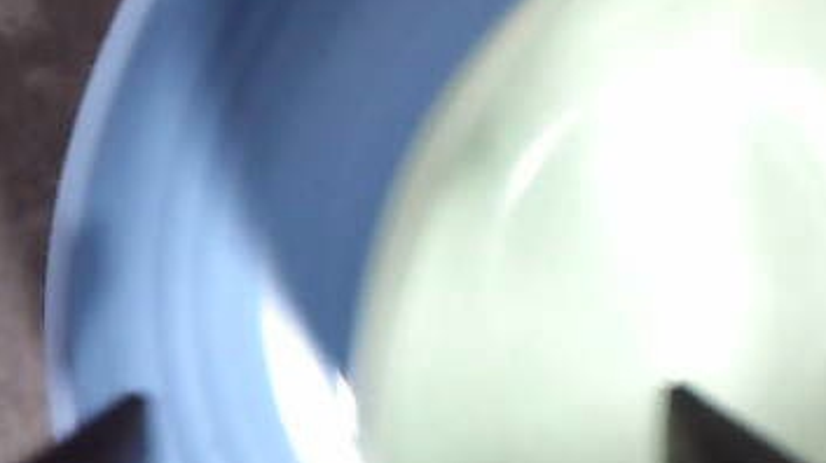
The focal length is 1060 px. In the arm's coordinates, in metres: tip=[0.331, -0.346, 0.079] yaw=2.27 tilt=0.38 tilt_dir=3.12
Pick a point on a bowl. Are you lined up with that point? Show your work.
Bowl: at (768, 209)
Spot straight below the gripper: (373, 365)
Offset right in the picture ≈ 0.073 m
Offset up in the picture ≈ 0.017 m
Picture right, in the arm's axes = (cos(yaw), sin(yaw)) = (cos(2.27), sin(2.27)) = (-0.644, 0.765)
Picture up, in the arm's axes = (-sin(yaw), cos(yaw)) = (-0.765, -0.644)
Move = offset right × picture right + offset up × picture up = 0.073 × (-0.644, 0.765) + 0.017 × (-0.765, -0.644) = (-0.060, 0.045) m
Goal = tip + move = (0.331, -0.346) + (-0.060, 0.045) = (0.271, -0.301) m
Length of the move = √((-0.060)² + 0.045²) = 0.075 m
Lined up (within 0.02 m)? 0.075 ≥ 0.02, so no
